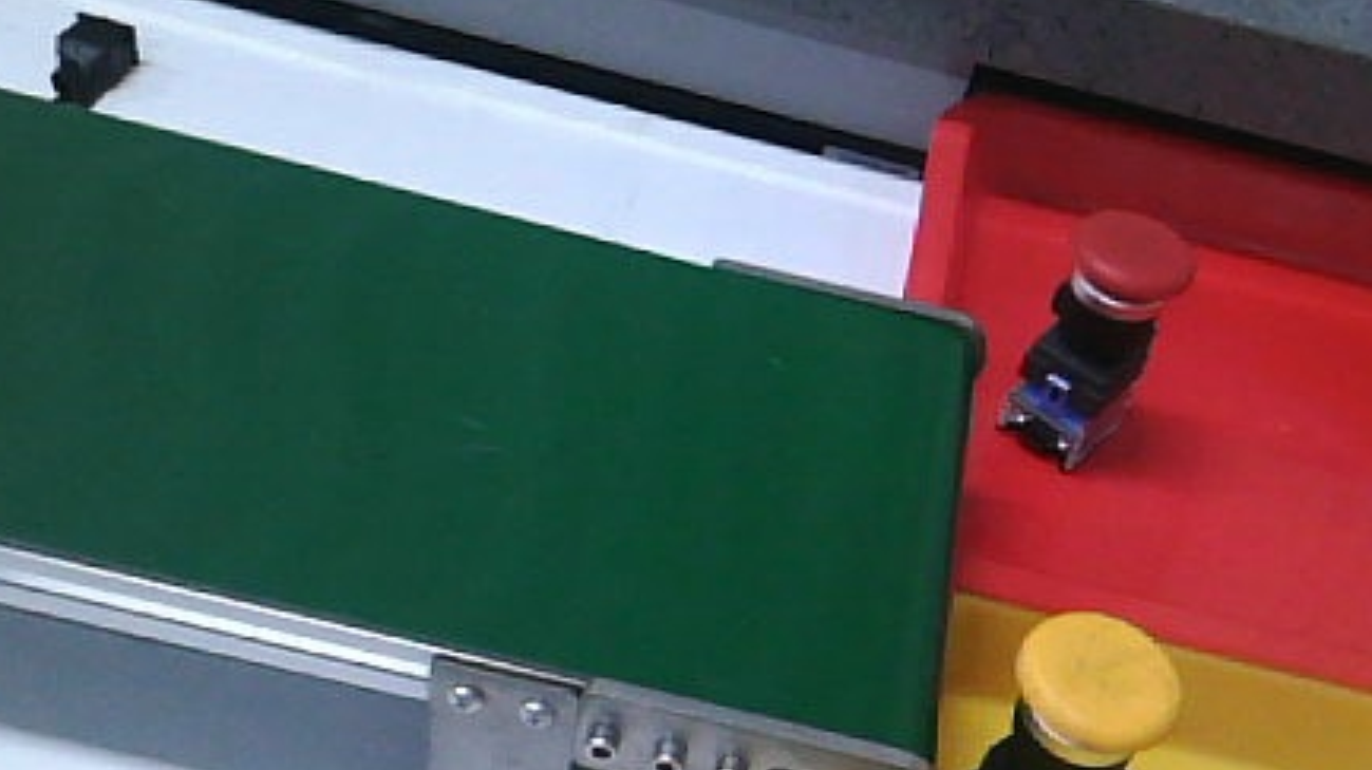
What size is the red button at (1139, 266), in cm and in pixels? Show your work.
True size ≈ 3.4 cm
Edge pixels: (1074, 250), (1188, 278)
Size in the image = √((1188 − 1074)² + (278 − 250)²) = 117 px
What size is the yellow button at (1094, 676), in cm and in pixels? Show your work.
True size ≈ 3.5 cm
Edge pixels: (1067, 617), (1130, 755)
Size in the image = √((1130 − 1067)² + (755 − 617)²) = 152 px
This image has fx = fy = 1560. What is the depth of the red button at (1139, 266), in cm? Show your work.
Distance = focal length × true size ÷ size in the image = 1560 × 3.4 ÷ 117 = 45.3 cm
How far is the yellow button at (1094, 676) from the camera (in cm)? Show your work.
Distance = focal length × true size ÷ size in the image = 1560 × 3.5 ÷ 152 = 35.9 cm
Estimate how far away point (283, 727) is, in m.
0.395
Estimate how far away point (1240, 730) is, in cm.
43.1
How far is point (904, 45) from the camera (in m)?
0.559
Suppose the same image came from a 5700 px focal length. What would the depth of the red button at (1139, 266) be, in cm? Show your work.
Distance = focal length × true size ÷ size in the image = 5700 × 3.4 ÷ 117 = 165.6 cm
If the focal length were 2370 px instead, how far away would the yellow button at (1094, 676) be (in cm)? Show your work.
Distance = focal length × true size ÷ size in the image = 2370 × 3.5 ÷ 152 = 54.6 cm
